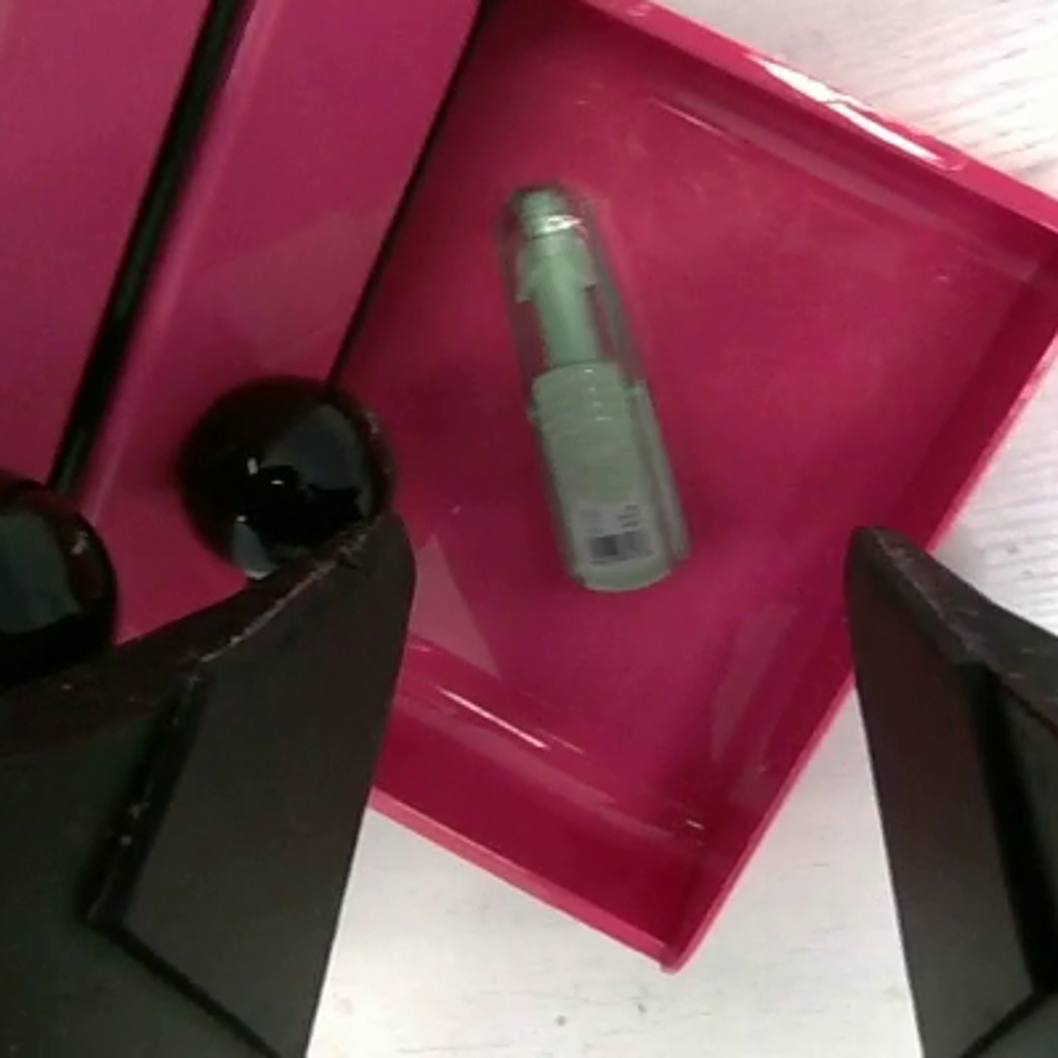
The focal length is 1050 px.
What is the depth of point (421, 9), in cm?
14.1
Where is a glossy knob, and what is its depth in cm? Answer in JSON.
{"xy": [288, 461], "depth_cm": 14.5}
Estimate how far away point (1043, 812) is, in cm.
7.5
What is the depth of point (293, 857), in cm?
10.9
